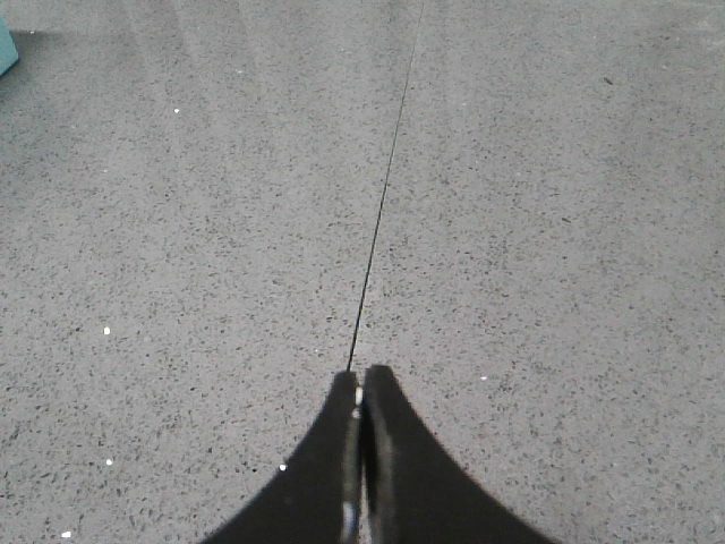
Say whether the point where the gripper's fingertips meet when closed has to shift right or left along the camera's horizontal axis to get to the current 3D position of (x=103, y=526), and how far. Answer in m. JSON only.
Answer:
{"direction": "left", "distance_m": 0.122}

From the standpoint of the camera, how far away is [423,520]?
6.4 cm

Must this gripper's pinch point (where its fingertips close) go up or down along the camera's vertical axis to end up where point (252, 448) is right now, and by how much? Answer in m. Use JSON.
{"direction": "down", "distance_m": 0.063}

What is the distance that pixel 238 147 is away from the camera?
1.459ft

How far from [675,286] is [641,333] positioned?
0.044m

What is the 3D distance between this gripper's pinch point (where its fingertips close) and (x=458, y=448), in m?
0.177

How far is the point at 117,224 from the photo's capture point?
0.395 meters

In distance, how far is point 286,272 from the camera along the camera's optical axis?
14.05 inches

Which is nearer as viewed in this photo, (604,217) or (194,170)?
(604,217)

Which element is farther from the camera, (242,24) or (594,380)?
(242,24)

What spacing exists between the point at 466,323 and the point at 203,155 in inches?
9.80

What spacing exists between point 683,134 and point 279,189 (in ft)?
1.005

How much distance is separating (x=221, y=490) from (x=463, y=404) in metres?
0.128

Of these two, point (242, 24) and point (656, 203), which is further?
point (242, 24)

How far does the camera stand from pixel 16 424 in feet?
0.980

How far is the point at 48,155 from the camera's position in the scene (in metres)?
0.452

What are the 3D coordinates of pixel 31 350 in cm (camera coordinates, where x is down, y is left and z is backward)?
(5.4, 19.2, -32.9)

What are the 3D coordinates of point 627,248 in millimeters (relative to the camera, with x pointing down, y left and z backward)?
(-6, -168, -353)

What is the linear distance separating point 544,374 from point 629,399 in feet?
0.138

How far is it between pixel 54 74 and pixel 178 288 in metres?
0.319

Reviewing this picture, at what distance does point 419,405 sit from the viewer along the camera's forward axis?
0.292 metres

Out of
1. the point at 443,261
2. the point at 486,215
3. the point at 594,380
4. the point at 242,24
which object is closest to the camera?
the point at 594,380

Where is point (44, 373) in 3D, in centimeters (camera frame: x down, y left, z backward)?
(6.5, 17.8, -31.8)

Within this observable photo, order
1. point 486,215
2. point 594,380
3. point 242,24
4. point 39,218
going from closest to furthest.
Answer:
point 594,380, point 486,215, point 39,218, point 242,24

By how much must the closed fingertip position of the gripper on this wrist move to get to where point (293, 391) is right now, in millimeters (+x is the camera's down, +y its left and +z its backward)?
(40, 38, -185)

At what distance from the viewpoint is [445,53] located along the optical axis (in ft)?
1.706

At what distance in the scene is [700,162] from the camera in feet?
1.318
